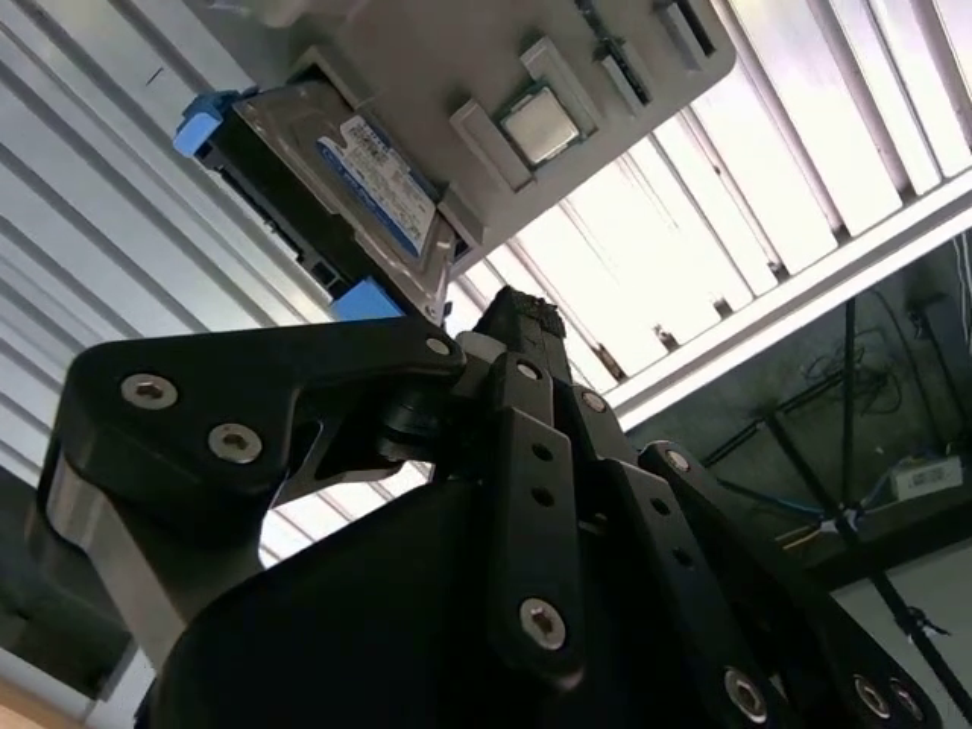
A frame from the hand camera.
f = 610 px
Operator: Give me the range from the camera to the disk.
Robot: It's roughly 9.2 inches from the lens.
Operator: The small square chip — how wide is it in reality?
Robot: About 1.2 inches, judging by the image.
